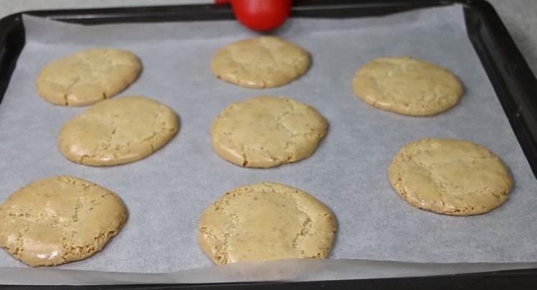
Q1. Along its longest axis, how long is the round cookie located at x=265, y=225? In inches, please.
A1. About 3.5 in.

